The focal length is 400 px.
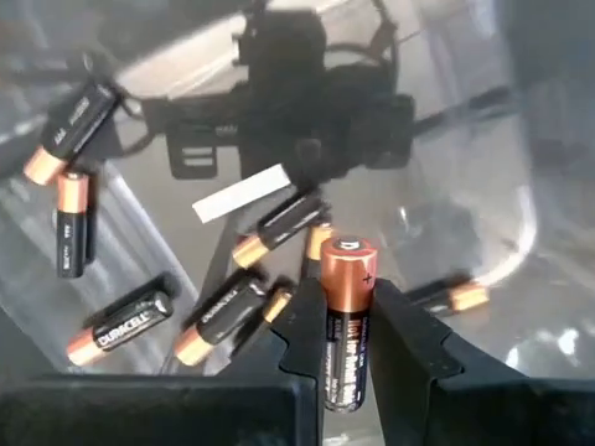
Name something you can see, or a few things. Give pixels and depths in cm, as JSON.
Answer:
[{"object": "dark battery", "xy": [347, 341], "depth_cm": 9.5}]

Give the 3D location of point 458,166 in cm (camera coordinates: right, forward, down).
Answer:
(7.0, 17.5, -2.4)

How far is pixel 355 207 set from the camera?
0.180m

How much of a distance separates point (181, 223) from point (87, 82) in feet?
0.218

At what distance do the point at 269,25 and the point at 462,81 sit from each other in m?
0.079

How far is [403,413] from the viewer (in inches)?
2.77

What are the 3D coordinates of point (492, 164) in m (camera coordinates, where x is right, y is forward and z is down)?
(0.085, 0.175, -0.026)

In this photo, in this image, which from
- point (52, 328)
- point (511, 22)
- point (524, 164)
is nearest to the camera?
point (511, 22)

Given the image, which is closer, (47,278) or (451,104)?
(451,104)

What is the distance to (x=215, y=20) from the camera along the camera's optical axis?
0.480 ft

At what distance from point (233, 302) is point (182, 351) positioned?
3.6 cm

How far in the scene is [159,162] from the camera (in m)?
0.166

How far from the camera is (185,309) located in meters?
0.196

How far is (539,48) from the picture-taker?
0.157 meters

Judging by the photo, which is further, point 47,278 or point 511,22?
point 47,278

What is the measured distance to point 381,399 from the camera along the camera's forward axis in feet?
0.270

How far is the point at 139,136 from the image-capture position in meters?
0.162

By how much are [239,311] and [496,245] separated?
12.6 centimetres
